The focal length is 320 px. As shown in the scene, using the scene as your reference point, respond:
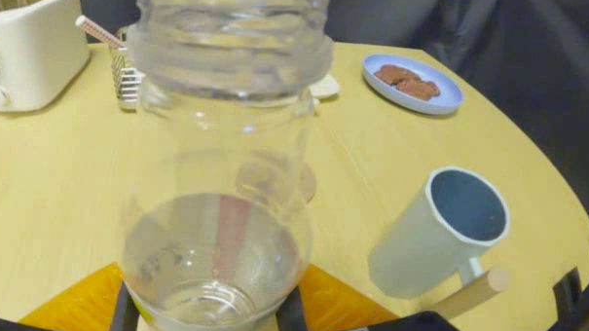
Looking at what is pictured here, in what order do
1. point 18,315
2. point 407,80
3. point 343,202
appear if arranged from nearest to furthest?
point 18,315 < point 343,202 < point 407,80

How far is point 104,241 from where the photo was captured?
221 millimetres

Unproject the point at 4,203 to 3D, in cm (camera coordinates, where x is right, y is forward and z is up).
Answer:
(-27.4, 21.3, -5.4)

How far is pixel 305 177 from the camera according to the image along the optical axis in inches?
12.93

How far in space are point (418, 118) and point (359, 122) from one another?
114mm

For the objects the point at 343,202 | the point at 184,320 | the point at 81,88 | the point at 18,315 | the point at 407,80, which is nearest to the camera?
the point at 184,320

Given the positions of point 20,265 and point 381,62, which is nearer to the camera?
point 20,265

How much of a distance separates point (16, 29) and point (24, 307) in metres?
0.345

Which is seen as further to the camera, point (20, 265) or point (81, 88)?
point (81, 88)

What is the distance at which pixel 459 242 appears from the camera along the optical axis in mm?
178

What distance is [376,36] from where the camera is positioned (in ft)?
2.668

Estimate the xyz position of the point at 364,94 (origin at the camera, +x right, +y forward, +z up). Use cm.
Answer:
(12.0, 50.9, 12.9)

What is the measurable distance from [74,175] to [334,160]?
0.282 metres

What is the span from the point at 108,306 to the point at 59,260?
0.163 m

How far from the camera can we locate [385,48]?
28.52 inches

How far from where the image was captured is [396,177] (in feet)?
1.161

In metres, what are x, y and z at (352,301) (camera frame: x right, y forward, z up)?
(0.024, 0.107, -0.057)

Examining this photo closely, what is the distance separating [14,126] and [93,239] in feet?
0.813

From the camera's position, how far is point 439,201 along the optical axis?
24.6cm

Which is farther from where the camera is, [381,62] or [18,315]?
[381,62]

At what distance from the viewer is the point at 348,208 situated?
30.3 cm

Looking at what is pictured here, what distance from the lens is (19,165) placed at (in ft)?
0.833

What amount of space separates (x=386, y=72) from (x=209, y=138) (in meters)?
0.551
